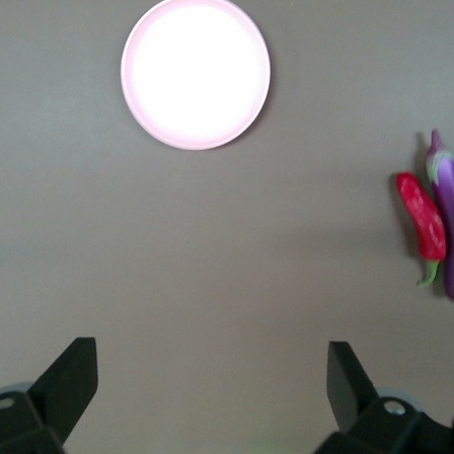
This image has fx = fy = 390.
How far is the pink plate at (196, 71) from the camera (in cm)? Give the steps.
True span ≈ 20.1 cm
Edges: (121, 71), (271, 71)
Span in the image = 271 - 121 = 150 px
Distance from the camera = focal length * true span / span in the image = 390 * 20.1 / 150 = 52.3 cm
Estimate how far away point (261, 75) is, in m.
0.524
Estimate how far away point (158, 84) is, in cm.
53.7
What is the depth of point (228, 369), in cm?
61.8
